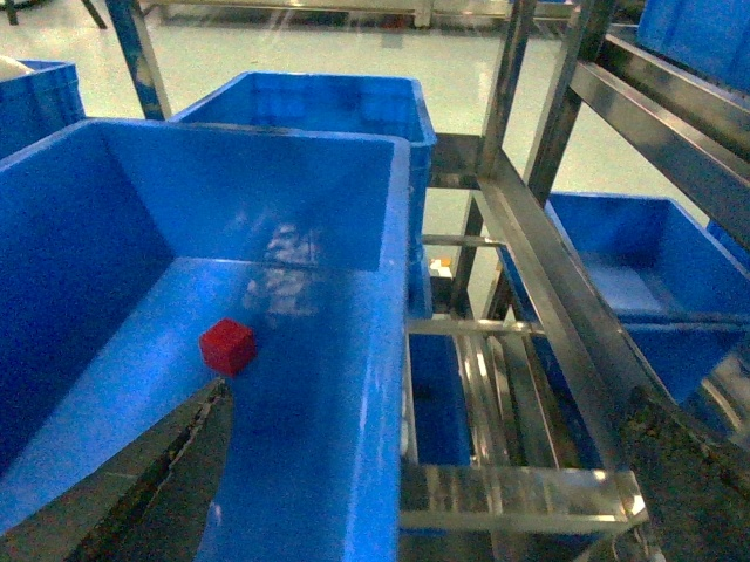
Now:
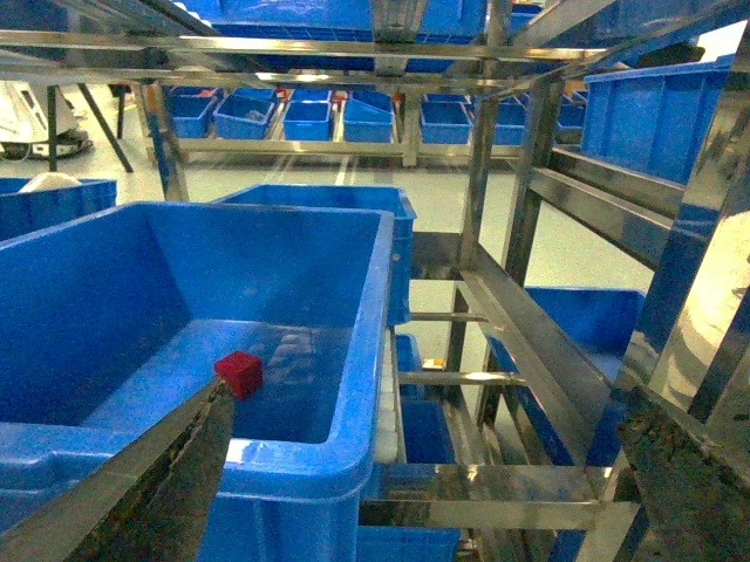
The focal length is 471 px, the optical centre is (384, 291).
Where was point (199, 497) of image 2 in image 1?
on the gripper
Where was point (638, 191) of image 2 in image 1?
[717, 115]
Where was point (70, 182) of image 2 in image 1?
[18, 69]
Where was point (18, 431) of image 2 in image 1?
out of view
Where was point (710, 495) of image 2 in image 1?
on the gripper
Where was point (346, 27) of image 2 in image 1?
out of view
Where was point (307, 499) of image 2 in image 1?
out of view
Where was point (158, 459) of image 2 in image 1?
on the gripper
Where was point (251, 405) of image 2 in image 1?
[245, 383]
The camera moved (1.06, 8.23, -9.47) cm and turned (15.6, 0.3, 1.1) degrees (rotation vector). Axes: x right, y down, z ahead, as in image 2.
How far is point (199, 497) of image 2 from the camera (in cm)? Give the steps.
In image 1: it moves with the camera, so can't triangulate
Depth by eye ≈ 8.4 cm
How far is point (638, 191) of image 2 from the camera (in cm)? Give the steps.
In image 1: (717, 115)
Lens distortion: small
With the camera's turn undone = (717, 115) rotated by (-15.6, -0.3, -1.1) degrees = (691, 245)
Parallax in y = 245 - 191 = 54 px
Pixels from centre = 245 - 291 = -46 px
Depth = (focal length · move down - pixels from centre · move ahead) / parallax = (471 · 8.23 - (-46) · (-9.47)) / 54 = (3876.33 - 435.62) / 54 = 3440.71 / 54 = 63.7 cm
